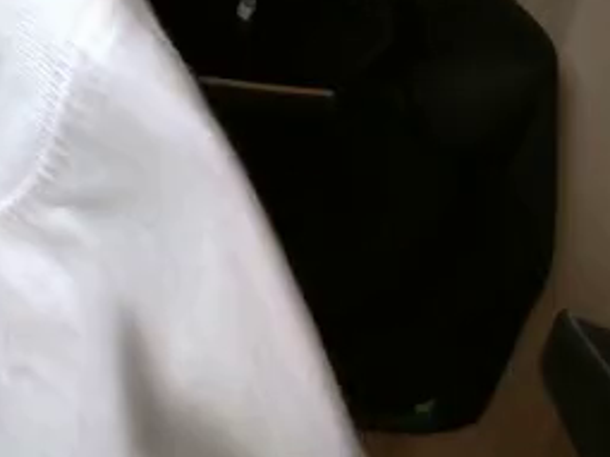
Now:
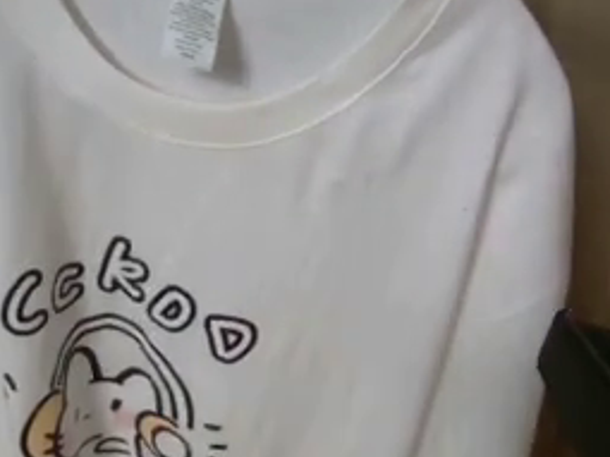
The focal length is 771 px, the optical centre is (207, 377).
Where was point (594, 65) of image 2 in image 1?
out of view
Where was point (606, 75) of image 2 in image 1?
out of view
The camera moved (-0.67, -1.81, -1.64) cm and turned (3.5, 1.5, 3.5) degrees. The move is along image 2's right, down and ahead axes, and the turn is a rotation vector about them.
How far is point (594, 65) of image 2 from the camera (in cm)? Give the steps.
Match in image 1: out of view, so can't triangulate
Depth by eye ≈ 56.8 cm
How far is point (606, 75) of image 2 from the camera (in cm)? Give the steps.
Match in image 1: out of view, so can't triangulate
Depth by eye ≈ 56.4 cm
